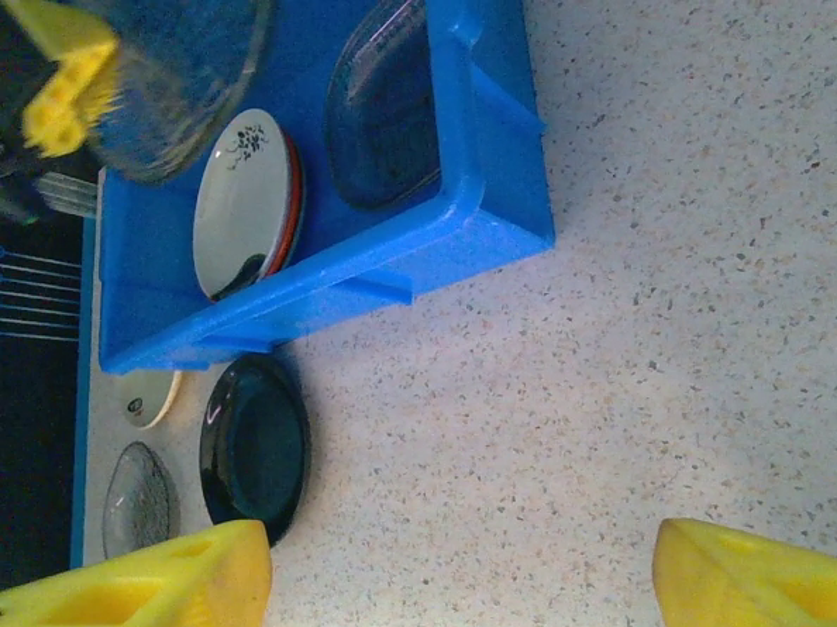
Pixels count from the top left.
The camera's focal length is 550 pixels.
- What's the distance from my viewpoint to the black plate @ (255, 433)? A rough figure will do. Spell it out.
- Forty-four centimetres
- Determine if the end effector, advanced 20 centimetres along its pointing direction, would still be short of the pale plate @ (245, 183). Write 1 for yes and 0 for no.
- 1
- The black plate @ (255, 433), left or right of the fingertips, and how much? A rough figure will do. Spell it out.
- Left by sixteen centimetres
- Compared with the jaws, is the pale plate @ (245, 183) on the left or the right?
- Left
